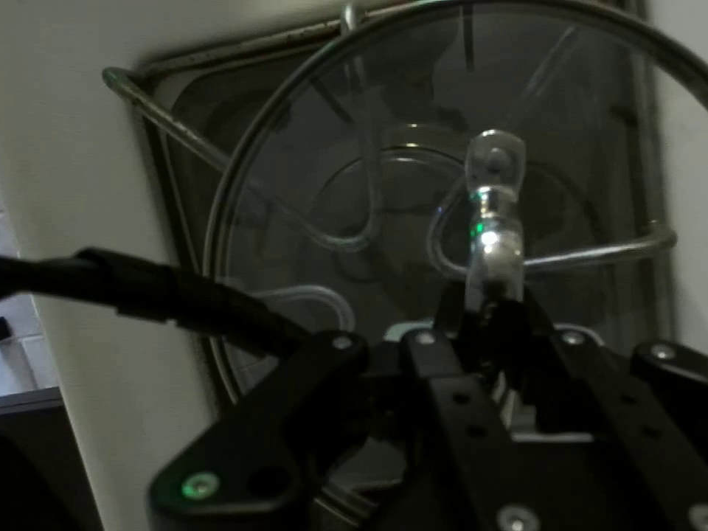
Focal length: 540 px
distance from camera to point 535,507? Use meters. 0.069 m
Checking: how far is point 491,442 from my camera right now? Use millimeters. 84 mm
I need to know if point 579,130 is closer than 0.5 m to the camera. yes
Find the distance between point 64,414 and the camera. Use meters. 0.506 m
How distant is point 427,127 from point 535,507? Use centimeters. 18.3 cm
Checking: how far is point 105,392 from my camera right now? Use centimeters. 27.7 cm
